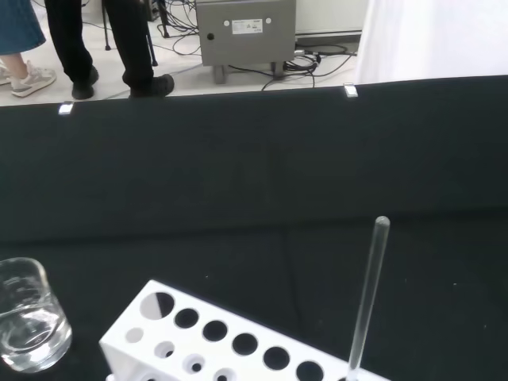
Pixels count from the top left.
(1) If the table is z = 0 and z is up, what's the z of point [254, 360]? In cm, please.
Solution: 8.9cm.
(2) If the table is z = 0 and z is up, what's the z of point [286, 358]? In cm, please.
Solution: 7.8cm.
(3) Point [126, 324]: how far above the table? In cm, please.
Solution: 8.8cm.
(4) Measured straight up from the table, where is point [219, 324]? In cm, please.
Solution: 7.9cm.
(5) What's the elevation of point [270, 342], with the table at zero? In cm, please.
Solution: 8.9cm.
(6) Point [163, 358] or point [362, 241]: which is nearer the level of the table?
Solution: Point [362, 241].
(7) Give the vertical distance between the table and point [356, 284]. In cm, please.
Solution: 0.0cm.
